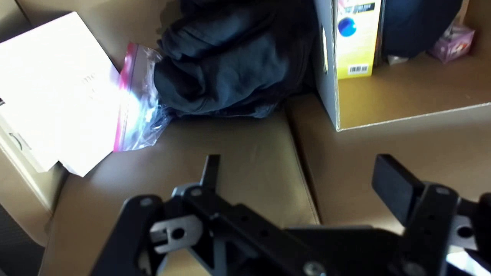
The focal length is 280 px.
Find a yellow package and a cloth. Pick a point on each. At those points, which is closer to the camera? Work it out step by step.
Yellow package: pixel (355, 49), depth ~ 76.2 cm
Cloth: pixel (230, 69), depth ~ 60.7 cm
Depths: 60.7 < 76.2
Answer: cloth
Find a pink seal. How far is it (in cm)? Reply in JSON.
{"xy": [126, 71], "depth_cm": 71.9}
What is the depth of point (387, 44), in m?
0.812
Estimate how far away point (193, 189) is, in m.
0.115
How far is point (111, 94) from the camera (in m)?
0.739
